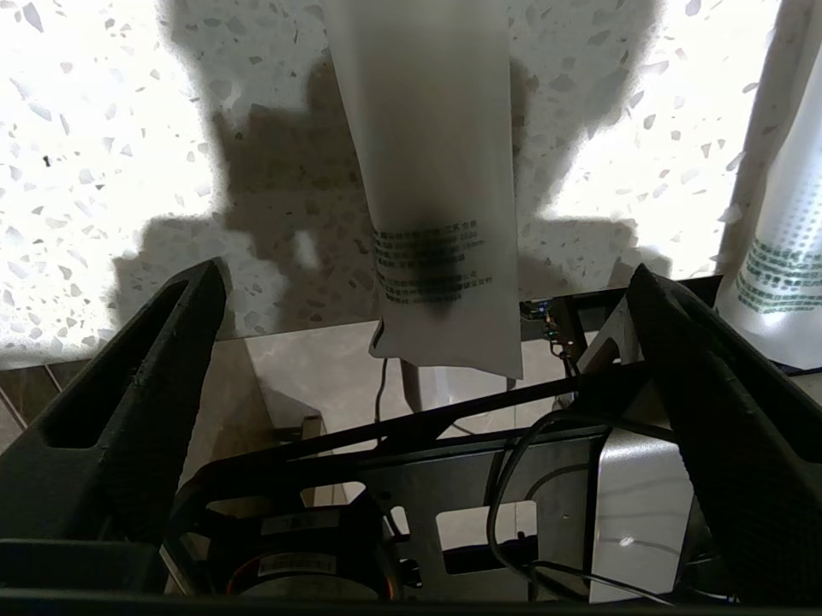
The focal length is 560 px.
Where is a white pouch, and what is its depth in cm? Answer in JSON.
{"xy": [418, 50], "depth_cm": 10.0}
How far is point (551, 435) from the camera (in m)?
0.27
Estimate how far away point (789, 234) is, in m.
0.11
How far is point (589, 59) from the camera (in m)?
0.11
